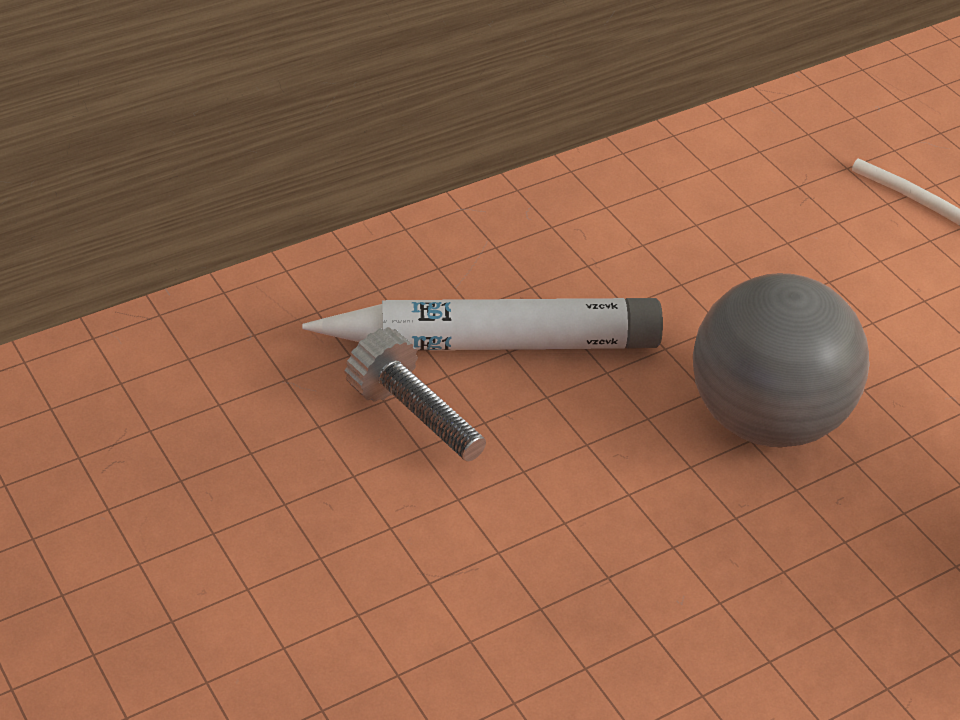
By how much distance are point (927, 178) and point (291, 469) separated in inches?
11.35

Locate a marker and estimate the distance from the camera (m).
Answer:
(506, 323), 0.583 m

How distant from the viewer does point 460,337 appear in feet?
1.912

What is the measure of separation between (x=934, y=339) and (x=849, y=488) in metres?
0.083

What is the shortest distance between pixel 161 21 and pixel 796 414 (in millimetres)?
1412

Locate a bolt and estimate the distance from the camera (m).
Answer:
(394,376), 0.561 m

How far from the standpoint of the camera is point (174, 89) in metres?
1.738

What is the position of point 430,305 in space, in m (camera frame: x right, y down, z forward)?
(-0.017, -0.019, 0.584)

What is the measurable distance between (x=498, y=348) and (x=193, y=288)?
0.113m

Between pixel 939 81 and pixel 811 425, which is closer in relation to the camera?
pixel 811 425

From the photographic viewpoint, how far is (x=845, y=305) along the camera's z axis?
545mm

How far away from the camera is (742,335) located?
1.754 feet

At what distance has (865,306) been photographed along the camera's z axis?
2.033 ft

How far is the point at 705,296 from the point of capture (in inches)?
24.38

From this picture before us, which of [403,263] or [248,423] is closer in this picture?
[248,423]

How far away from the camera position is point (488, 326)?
1.910ft

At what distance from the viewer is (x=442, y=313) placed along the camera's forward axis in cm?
58.2

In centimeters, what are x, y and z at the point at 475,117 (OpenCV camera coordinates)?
(-0.5, -24.6, 172.8)

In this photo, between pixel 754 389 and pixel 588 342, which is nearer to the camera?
pixel 754 389
